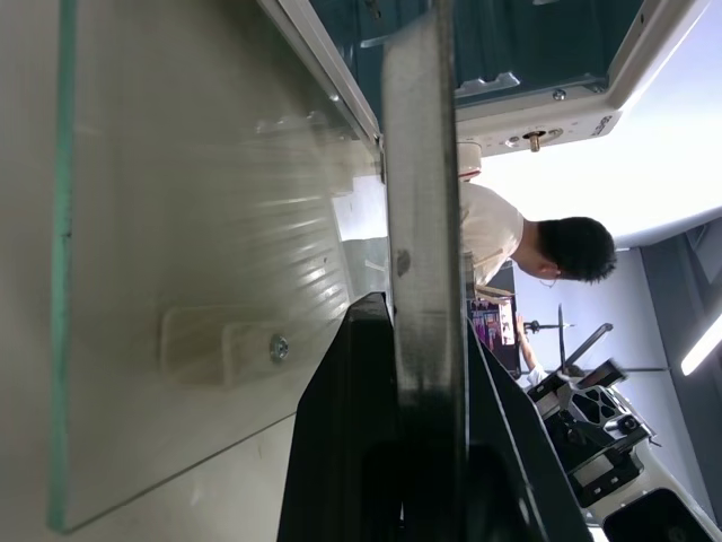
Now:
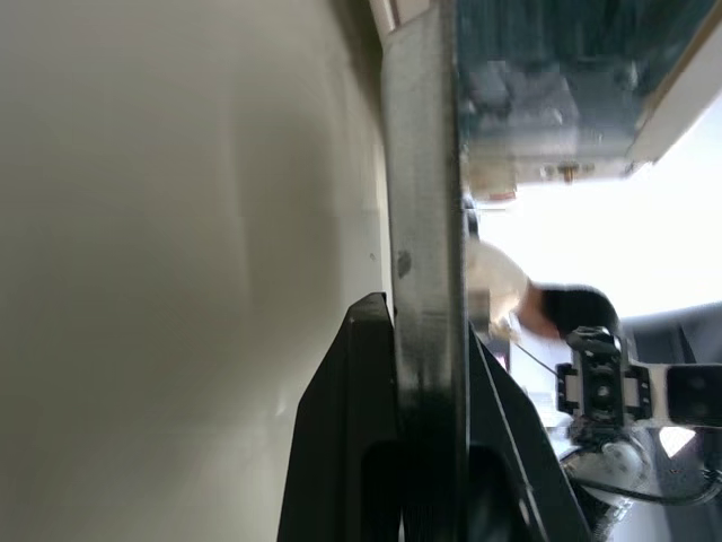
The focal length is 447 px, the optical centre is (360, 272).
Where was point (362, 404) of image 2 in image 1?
on the gripper
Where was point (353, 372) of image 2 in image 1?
on the gripper
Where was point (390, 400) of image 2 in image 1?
on the gripper
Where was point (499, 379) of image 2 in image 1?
on the gripper
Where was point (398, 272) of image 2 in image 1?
on the gripper
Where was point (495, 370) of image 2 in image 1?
on the gripper
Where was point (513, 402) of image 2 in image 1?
on the gripper
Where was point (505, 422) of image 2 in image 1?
on the gripper
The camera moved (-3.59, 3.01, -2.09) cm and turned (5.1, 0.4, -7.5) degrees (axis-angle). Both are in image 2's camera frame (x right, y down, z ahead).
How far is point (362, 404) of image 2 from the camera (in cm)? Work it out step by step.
In image 1: it moves with the camera, so can't triangulate
Depth by eye ≈ 6.4 cm
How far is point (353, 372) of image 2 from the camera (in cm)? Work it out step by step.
In image 1: it moves with the camera, so can't triangulate
Depth by eye ≈ 6.8 cm
